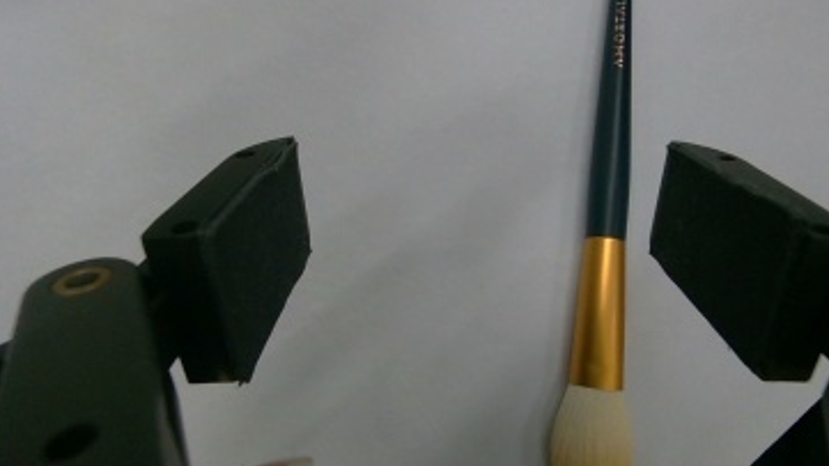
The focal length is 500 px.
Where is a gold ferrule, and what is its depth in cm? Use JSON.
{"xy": [600, 317], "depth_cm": 15.7}
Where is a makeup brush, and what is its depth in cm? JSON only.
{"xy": [593, 430], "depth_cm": 15.0}
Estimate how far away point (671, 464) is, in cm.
15.7
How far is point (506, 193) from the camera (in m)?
0.170
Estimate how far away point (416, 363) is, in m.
0.158
